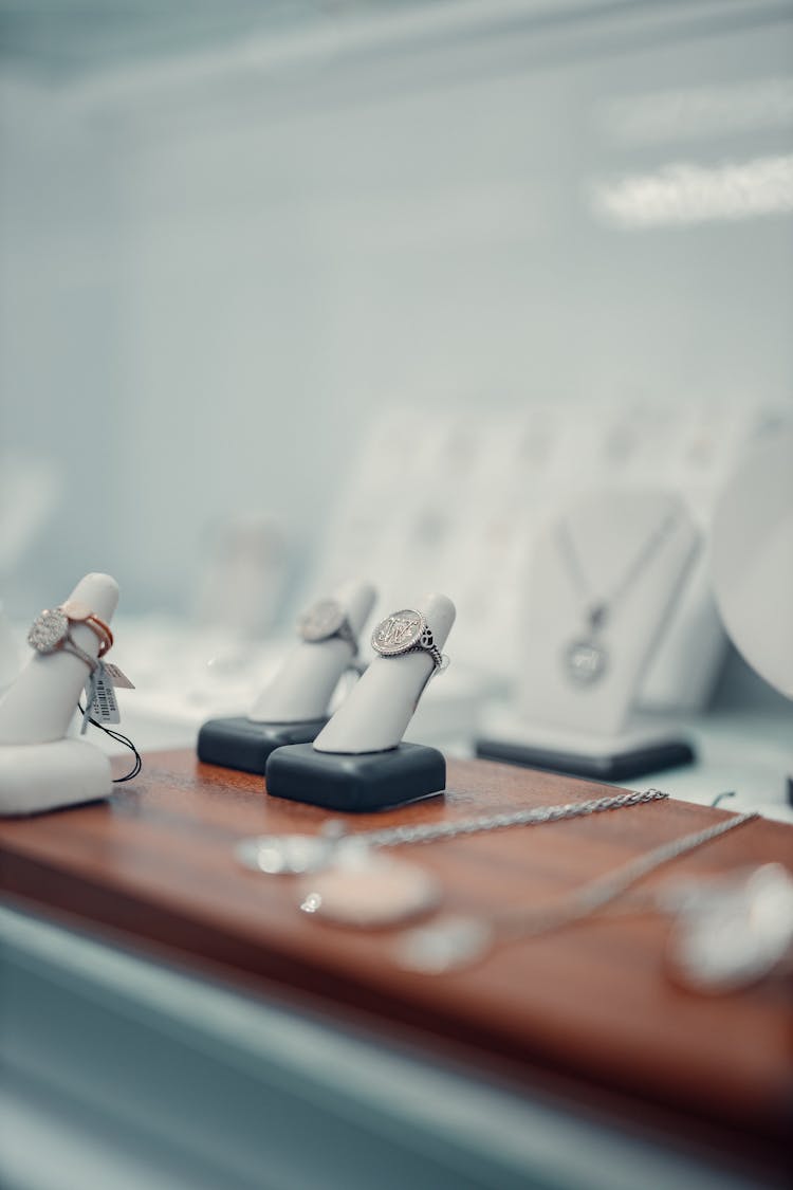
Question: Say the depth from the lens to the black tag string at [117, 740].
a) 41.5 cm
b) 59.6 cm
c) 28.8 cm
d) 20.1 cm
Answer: b

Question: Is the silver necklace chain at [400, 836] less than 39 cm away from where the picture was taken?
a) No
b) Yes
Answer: a

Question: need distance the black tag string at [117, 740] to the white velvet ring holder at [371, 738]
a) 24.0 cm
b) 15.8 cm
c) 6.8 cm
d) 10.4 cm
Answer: d

